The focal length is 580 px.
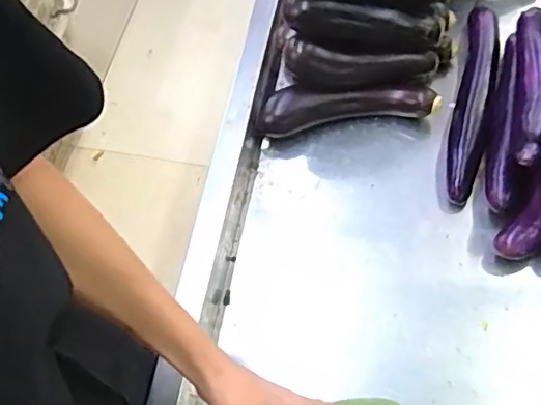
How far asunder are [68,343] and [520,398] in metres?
0.468

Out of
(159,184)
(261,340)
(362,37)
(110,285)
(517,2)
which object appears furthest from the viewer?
(159,184)

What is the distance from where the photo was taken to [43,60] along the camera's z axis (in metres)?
0.368

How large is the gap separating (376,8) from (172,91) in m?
1.314

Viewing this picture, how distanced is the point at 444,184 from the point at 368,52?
204mm

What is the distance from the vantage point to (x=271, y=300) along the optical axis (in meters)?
0.722

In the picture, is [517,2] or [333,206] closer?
[333,206]

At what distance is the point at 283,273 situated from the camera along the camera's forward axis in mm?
738

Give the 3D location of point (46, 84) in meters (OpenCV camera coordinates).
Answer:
(-0.139, -0.073, 0.376)

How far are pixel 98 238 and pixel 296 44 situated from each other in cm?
43.6

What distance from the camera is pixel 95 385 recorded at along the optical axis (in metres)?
0.486

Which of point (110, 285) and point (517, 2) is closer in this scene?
point (110, 285)

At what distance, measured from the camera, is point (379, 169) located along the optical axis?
788 mm

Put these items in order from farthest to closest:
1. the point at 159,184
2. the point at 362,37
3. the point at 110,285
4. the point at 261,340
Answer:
the point at 159,184 > the point at 362,37 > the point at 261,340 > the point at 110,285

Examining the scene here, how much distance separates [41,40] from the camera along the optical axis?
1.190ft

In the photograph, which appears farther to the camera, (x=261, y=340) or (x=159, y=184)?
(x=159, y=184)

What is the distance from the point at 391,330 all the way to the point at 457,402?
109 mm

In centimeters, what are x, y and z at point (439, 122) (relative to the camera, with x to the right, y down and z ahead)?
(24.3, -11.4, 82.5)

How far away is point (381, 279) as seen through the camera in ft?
2.341

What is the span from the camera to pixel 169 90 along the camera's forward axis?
6.498 ft

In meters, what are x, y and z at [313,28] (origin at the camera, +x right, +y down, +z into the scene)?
(0.056, -0.224, 0.762)

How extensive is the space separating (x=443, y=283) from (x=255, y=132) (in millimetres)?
345

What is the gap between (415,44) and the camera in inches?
30.87
